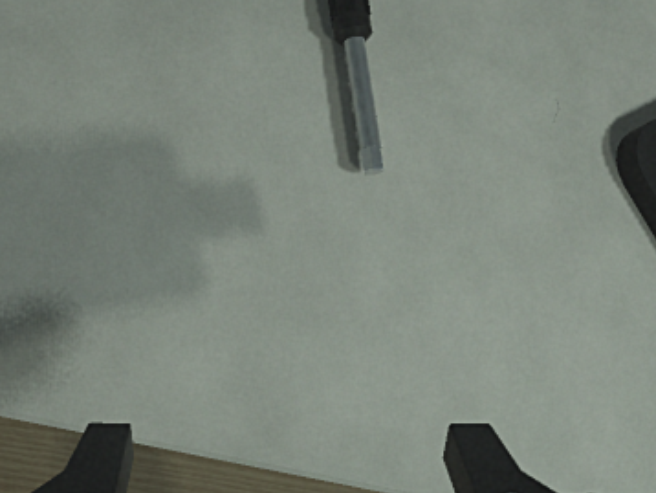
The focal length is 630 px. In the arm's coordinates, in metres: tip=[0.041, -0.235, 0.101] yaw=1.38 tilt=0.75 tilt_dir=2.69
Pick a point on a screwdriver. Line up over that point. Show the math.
Screwdriver: pixel (352, 37)
Spot straight below the gripper: (214, 421)
Error right in the image ~ 0.055 m
Error up in the image ~ 0.154 m
Image right, in the arm's axes = (cos(yaw), sin(yaw)) = (cos(1.38), sin(1.38)) = (0.190, 0.982)
Image up, in the arm's axes = (-sin(yaw), cos(yaw)) = (-0.982, 0.190)
Move = error right * image right + error up * image up = 0.055 * (0.190, 0.982) + 0.154 * (-0.982, 0.190) = (-0.141, 0.083) m
Goal = tip + move = (0.041, -0.235) + (-0.141, 0.083) = (-0.100, -0.152) m
Length of the move = sqrt((-0.141)**2 + 0.083**2) = 0.164 m
Lined up before moving (within 0.02 m)? 0.164 >= 0.02, so no
